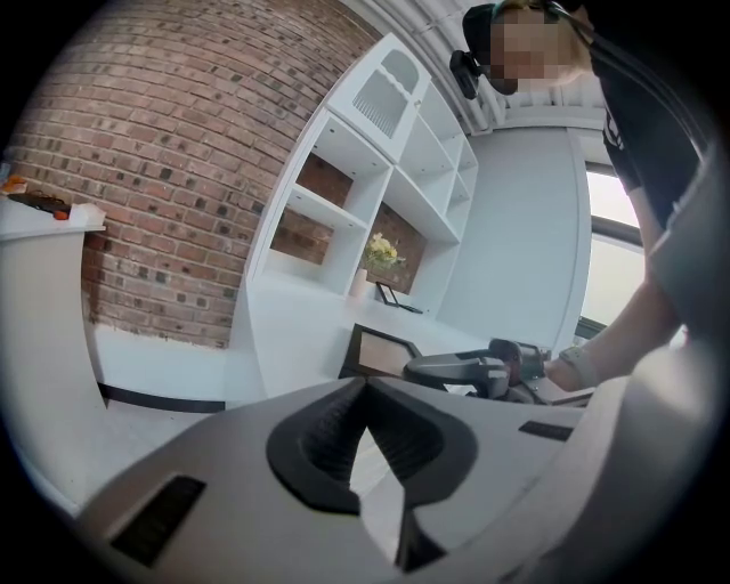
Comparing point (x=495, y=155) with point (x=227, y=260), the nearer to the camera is point (x=227, y=260).
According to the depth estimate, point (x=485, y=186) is 43 inches from the camera.
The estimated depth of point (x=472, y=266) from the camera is 43 inches.
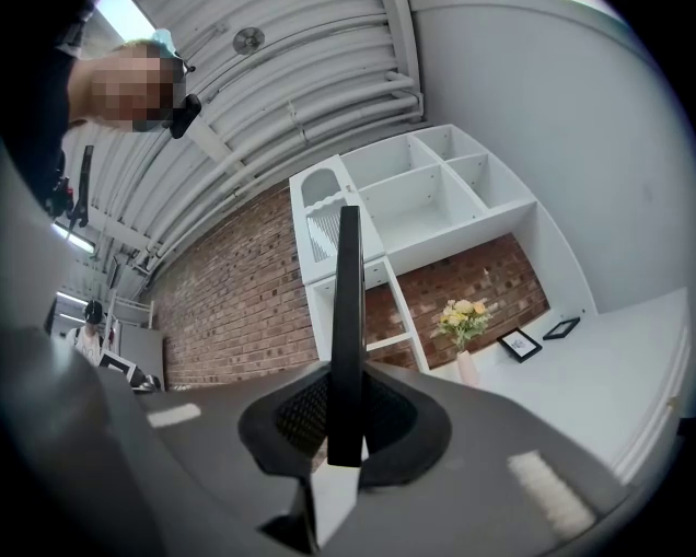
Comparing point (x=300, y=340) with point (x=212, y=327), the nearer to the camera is point (x=300, y=340).
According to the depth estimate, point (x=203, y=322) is 43 inches from the camera.
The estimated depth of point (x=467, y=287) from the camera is 26 inches.
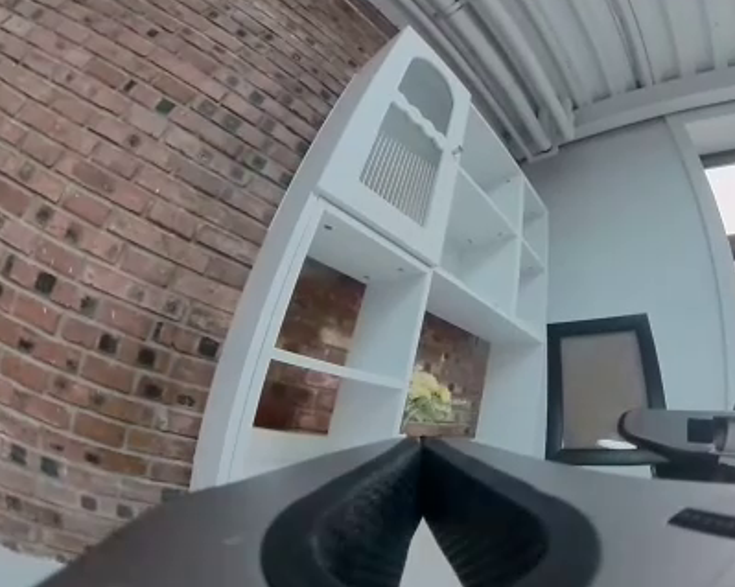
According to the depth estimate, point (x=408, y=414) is 26 inches from the camera.
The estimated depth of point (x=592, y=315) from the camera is 39 inches.
